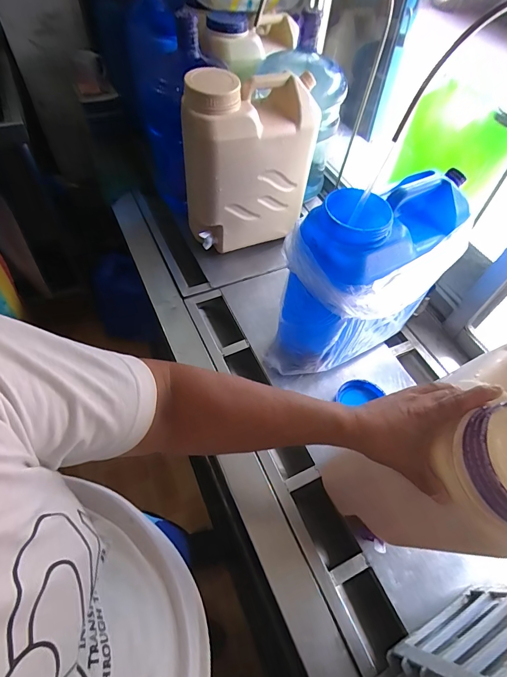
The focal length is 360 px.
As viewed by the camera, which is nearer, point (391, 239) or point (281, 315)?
point (391, 239)

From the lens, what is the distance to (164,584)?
32.8 centimetres

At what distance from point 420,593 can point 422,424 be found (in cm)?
49.9

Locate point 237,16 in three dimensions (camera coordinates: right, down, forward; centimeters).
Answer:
(-5.1, -100.6, 113.7)

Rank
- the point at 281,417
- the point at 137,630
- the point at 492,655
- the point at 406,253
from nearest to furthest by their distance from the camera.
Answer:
the point at 137,630 → the point at 281,417 → the point at 492,655 → the point at 406,253

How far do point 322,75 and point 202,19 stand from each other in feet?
1.39

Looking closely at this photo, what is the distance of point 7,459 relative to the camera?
19.3cm

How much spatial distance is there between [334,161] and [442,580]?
4.364 feet

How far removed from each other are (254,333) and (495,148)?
2.551 ft

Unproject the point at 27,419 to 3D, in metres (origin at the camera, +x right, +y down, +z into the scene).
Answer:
(-0.135, 0.048, 0.217)

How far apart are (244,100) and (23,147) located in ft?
2.45

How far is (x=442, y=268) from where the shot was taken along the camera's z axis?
0.71 m

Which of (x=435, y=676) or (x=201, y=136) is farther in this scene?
(x=201, y=136)

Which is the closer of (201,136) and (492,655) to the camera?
(492,655)

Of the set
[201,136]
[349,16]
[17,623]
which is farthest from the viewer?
[349,16]

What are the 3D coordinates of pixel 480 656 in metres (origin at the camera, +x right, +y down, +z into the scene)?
(0.294, 0.413, 0.473)

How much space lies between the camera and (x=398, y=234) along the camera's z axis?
2.022 ft

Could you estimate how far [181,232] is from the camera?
1195mm

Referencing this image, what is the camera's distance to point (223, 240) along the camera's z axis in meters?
1.08

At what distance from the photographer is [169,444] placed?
355 millimetres

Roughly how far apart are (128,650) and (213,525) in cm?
109.4

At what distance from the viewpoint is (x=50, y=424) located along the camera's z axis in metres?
0.23

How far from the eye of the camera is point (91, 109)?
4.857ft
